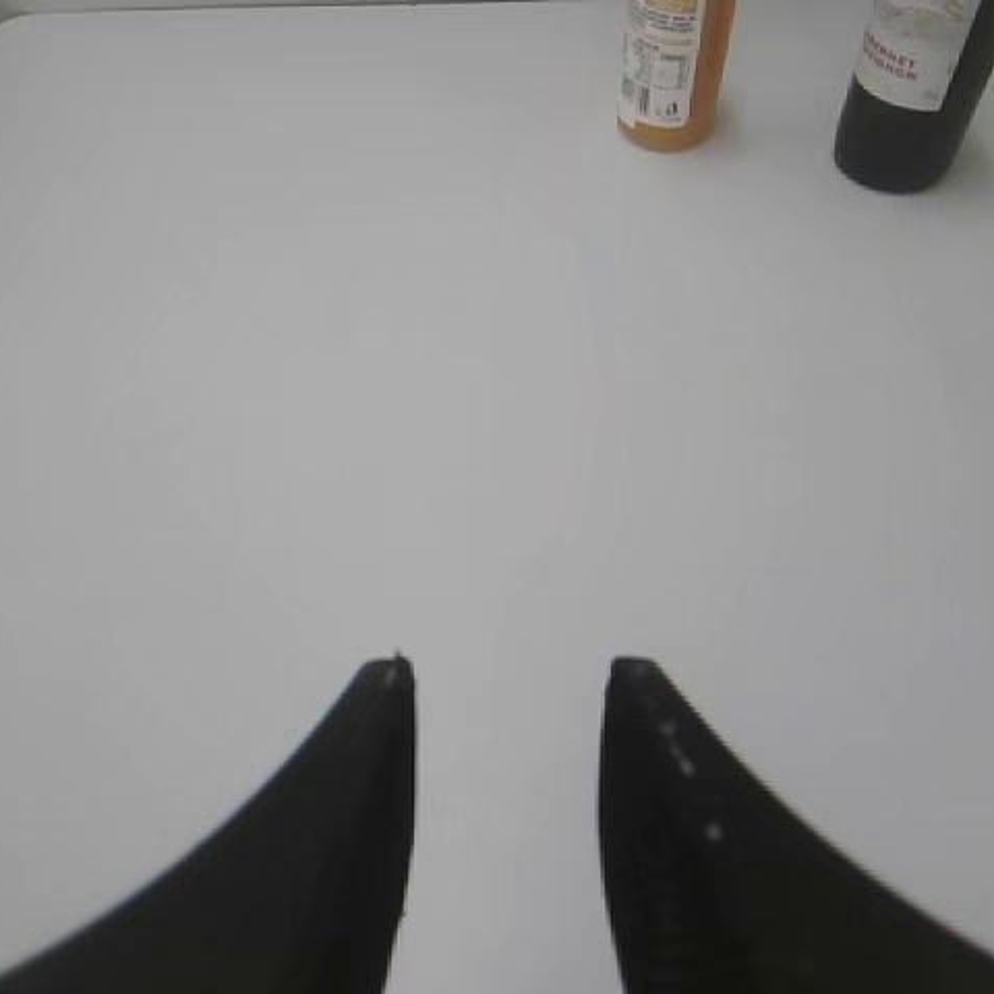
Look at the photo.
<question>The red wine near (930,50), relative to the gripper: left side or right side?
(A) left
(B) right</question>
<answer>(B)</answer>
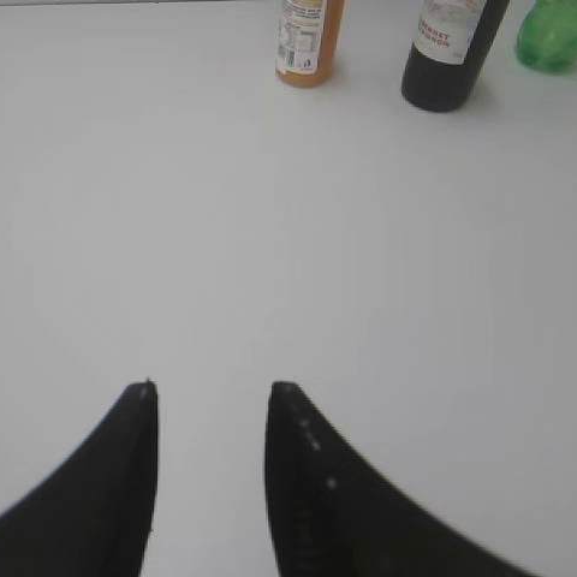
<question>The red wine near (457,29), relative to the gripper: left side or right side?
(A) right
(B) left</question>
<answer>(A)</answer>
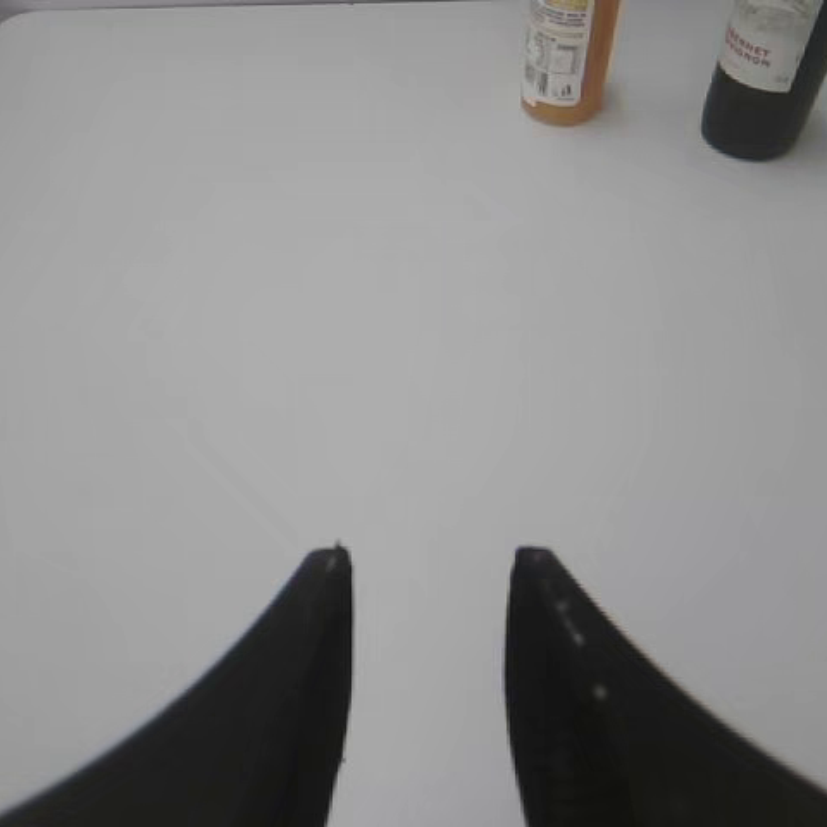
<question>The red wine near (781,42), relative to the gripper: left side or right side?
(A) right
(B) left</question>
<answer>(A)</answer>
